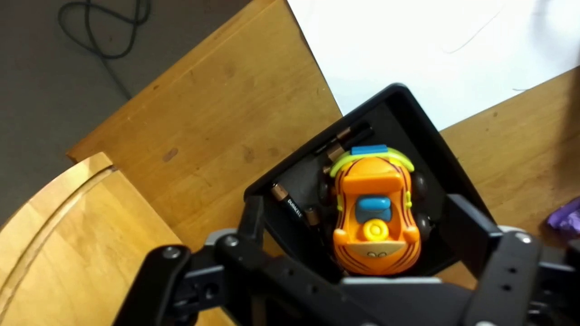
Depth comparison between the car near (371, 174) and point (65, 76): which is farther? Point (65, 76).
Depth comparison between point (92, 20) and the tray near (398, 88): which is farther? Point (92, 20).
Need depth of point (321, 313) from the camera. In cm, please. 7.5 cm.
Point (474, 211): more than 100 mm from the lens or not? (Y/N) Y.
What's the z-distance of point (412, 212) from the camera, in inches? 13.4 in.
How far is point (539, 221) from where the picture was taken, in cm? 34.7 cm.
